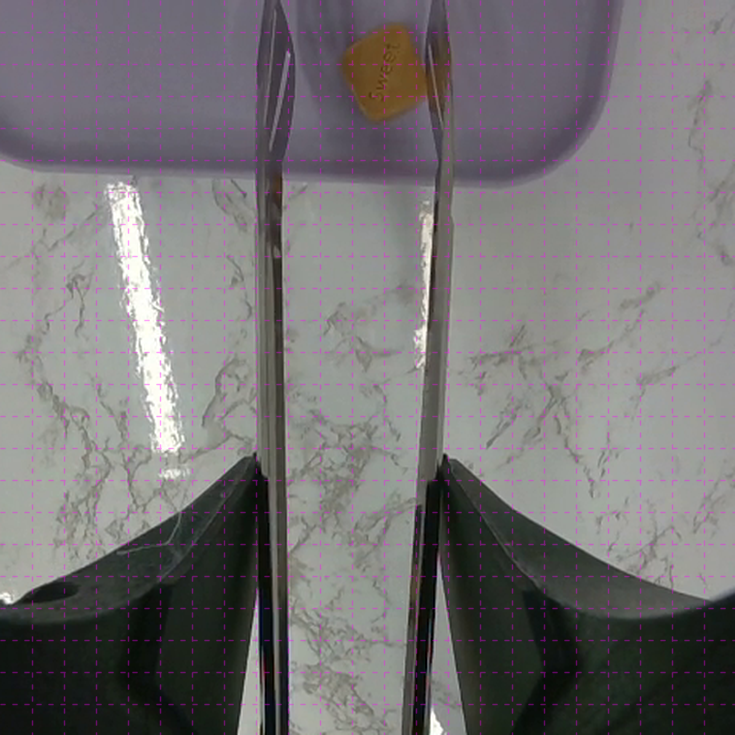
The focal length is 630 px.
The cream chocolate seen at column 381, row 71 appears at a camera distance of 8 inches.
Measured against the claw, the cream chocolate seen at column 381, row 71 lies right.
